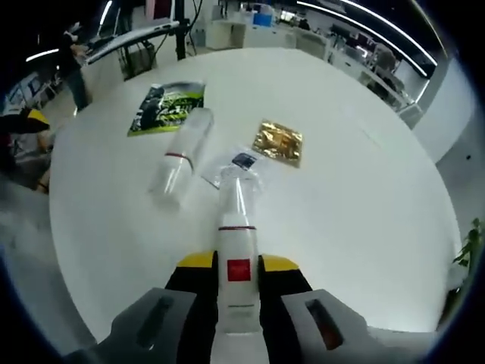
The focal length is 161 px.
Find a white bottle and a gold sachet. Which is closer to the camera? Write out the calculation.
White bottle: pixel (237, 250), depth ≈ 10.2 cm
Gold sachet: pixel (277, 141), depth ≈ 20.7 cm
Comparison: 10.2 < 20.7
Closer: white bottle
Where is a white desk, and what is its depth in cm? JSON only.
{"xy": [364, 197], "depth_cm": 17.9}
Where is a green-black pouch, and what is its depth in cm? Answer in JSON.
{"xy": [168, 106], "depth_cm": 22.5}
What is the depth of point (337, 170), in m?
0.196
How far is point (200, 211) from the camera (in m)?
0.151
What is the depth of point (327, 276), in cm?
12.5
